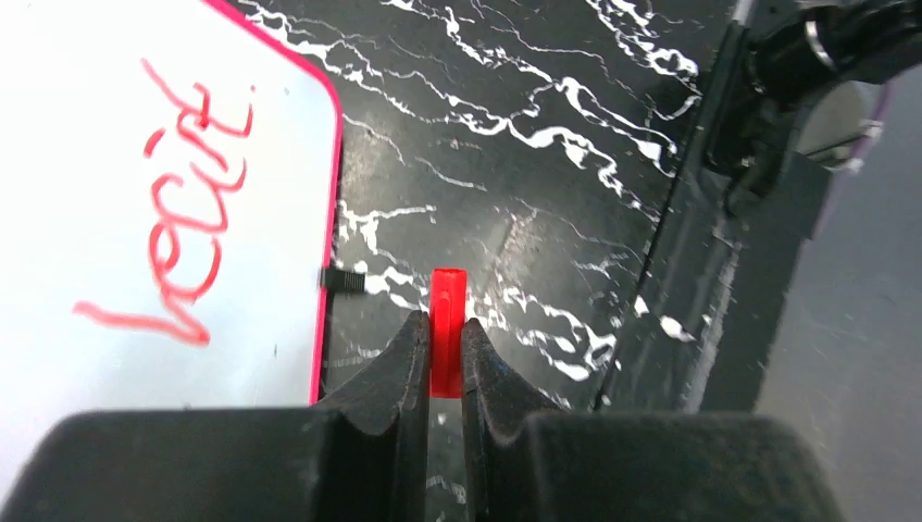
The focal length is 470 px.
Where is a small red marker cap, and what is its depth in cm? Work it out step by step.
Position in the image: (449, 277)
Endpoints: (447, 269), (447, 397)
Span in the image = 397 - 269 = 128 px
True span ≈ 3.7 cm
Distance from the camera = focal length * true span / span in the image = 470 * 3.7 / 128 = 13.6 cm
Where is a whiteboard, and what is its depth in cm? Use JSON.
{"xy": [171, 125], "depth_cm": 19.7}
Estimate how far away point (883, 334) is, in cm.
38.5
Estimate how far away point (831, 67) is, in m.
0.31
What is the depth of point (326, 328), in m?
0.30
